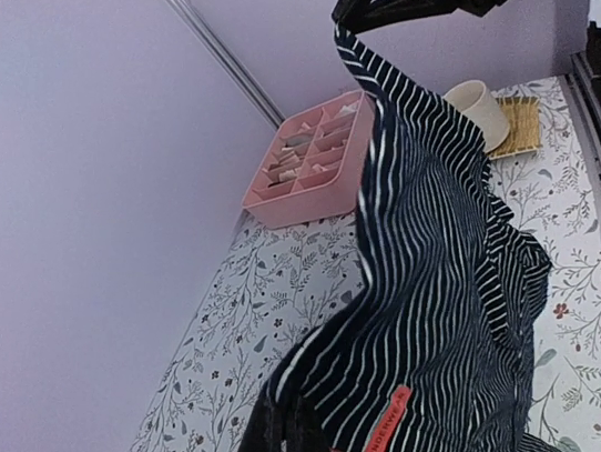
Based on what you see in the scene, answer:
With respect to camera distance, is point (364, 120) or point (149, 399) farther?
point (364, 120)

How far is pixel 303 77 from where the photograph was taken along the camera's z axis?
86.9cm

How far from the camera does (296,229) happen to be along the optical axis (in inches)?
28.75

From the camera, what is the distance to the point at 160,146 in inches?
28.37

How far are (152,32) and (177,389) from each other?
0.743 meters

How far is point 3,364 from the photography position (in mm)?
436

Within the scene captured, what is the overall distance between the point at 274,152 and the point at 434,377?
0.754 metres

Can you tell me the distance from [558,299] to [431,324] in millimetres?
316

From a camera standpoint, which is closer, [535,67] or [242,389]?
[242,389]

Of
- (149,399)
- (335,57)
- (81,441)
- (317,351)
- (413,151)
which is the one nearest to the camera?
(317,351)

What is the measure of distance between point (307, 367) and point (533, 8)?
77.4cm

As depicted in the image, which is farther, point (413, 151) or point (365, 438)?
point (413, 151)

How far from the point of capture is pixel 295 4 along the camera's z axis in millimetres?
722

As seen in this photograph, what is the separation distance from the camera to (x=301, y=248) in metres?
0.683

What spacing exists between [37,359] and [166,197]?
39.7cm

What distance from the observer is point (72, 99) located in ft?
1.900

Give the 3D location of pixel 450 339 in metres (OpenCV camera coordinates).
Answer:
(0.068, 0.051, 0.156)

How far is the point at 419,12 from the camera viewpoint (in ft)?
0.680

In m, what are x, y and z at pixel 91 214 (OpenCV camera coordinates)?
(-0.366, -0.019, 0.594)

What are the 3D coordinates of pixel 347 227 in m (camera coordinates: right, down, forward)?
(0.081, 0.002, 0.650)

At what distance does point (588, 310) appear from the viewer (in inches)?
12.63

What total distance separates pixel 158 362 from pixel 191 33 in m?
0.743

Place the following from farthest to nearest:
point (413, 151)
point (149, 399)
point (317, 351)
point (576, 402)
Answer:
point (149, 399) > point (576, 402) > point (413, 151) > point (317, 351)
